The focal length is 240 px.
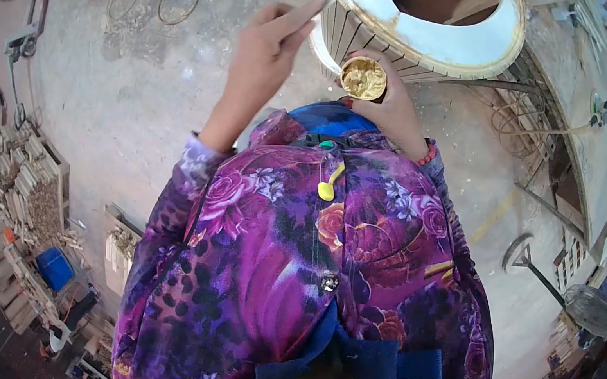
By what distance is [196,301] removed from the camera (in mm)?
142

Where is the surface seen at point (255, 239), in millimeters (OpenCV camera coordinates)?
(-34, 36, 167)

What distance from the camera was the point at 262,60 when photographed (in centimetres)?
20.1

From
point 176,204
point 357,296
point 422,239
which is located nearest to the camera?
point 357,296

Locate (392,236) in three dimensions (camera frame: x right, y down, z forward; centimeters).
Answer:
(6.9, 3.6, 17.5)

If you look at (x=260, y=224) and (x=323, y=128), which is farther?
(x=323, y=128)

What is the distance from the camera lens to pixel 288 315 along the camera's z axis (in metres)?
0.143

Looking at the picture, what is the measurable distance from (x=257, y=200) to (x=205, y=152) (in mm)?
103

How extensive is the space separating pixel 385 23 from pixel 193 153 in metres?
0.265

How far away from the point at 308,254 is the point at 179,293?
98 millimetres

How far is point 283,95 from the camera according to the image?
1.130m

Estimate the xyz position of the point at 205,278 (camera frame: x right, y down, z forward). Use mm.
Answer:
(-67, 63, 151)

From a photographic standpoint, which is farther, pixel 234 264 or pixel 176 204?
pixel 176 204

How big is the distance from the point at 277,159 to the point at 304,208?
0.056m

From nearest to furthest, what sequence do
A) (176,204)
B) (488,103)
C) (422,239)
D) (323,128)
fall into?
1. (422,239)
2. (176,204)
3. (323,128)
4. (488,103)

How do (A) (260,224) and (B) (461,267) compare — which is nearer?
(A) (260,224)

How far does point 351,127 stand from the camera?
12.26 inches

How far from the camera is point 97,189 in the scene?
1.423 metres

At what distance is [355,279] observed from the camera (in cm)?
15.9

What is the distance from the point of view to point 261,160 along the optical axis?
21.2cm

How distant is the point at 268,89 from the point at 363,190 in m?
0.130

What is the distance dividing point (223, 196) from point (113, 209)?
1.832 m

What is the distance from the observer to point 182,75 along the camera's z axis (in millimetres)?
1072
